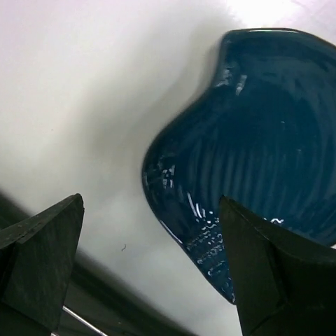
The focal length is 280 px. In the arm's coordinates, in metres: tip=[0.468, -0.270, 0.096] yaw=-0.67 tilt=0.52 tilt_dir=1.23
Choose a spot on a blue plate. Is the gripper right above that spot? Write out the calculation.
Blue plate: pixel (279, 134)
Going straight down, the gripper lands at: (166, 167)
Error right in the image ~ 0.076 m
Error up in the image ~ 0.025 m
Image right, in the arm's axes = (cos(yaw), sin(yaw)) = (cos(-0.67), sin(-0.67)) = (0.784, -0.621)
Image up, in the arm's axes = (-sin(yaw), cos(yaw)) = (0.621, 0.784)
Move = error right * image right + error up * image up = 0.076 * (0.784, -0.621) + 0.025 * (0.621, 0.784) = (0.075, -0.028) m
Target = tip + move = (0.468, -0.270) + (0.075, -0.028) = (0.543, -0.298) m
Distance to move = sqrt(0.075**2 + (-0.028)**2) = 0.080 m
Lined up (within 0.02 m)? 0.080 >= 0.02, so no
